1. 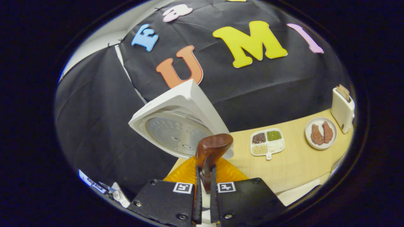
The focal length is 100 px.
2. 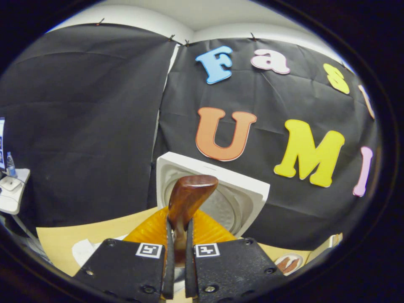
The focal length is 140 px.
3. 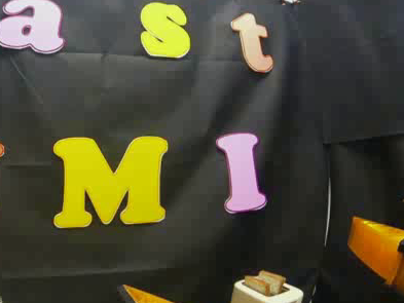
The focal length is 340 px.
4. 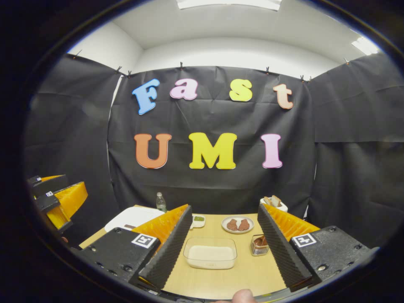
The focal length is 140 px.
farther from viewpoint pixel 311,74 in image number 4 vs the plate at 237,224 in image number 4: pixel 311,74 in image number 4
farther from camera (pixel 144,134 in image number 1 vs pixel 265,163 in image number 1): pixel 265,163 in image number 1
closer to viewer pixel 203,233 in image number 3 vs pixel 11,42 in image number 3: pixel 11,42 in image number 3
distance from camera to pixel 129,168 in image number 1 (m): 0.63
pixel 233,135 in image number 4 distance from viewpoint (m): 1.02
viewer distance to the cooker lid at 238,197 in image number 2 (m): 0.20
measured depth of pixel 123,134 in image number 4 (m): 0.95
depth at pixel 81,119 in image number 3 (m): 0.86
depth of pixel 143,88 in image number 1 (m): 0.60
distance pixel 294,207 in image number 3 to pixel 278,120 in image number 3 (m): 0.34
